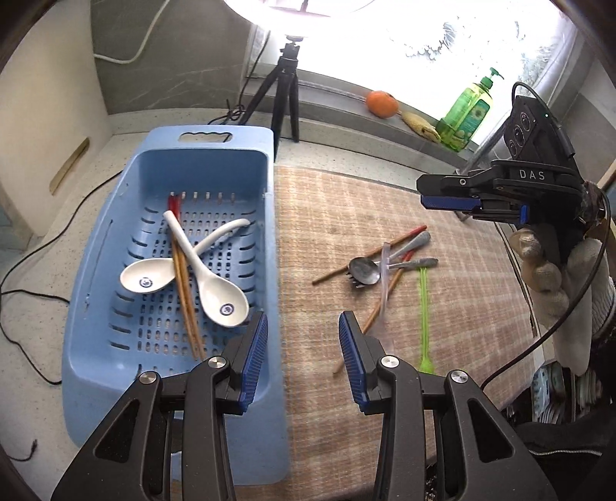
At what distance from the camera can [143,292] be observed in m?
0.185

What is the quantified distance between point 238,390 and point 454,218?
46.6 cm

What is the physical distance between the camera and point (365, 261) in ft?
0.869

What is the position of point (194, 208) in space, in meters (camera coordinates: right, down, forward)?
(-0.143, -0.063, 0.283)

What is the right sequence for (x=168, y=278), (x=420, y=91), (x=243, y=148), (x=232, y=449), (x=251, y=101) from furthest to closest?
(x=420, y=91), (x=251, y=101), (x=243, y=148), (x=168, y=278), (x=232, y=449)

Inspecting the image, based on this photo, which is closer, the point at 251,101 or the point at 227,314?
the point at 227,314

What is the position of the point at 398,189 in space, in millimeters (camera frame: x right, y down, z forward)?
(163, -114, 371)

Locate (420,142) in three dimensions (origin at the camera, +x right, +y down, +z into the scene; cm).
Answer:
(27.9, -27.2, 46.7)

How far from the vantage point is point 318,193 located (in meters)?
0.315

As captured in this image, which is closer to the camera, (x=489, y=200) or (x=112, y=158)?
(x=489, y=200)

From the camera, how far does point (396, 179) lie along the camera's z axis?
469 millimetres

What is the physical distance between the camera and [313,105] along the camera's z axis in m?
0.388

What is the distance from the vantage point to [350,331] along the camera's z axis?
10.1 centimetres

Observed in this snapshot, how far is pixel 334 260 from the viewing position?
0.264 meters

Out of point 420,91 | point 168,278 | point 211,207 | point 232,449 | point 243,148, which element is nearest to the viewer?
point 232,449

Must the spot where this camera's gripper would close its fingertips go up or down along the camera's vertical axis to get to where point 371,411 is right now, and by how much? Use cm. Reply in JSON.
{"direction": "down", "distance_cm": 1.8}

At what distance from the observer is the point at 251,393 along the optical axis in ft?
0.250

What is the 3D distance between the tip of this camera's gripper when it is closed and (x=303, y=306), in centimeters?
9.7

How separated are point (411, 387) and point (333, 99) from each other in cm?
52.7

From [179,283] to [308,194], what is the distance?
194mm

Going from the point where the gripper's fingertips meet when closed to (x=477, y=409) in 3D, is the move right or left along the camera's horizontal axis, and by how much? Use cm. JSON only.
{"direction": "right", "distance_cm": 5.6}

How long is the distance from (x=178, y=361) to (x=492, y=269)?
515mm

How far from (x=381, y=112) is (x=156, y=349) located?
1.842 ft

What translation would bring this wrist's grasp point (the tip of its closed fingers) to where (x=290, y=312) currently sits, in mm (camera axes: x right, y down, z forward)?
(-12, 18, 90)

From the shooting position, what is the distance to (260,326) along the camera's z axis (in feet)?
0.345

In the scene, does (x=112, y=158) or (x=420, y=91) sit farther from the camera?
(x=420, y=91)

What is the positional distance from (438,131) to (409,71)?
188 mm
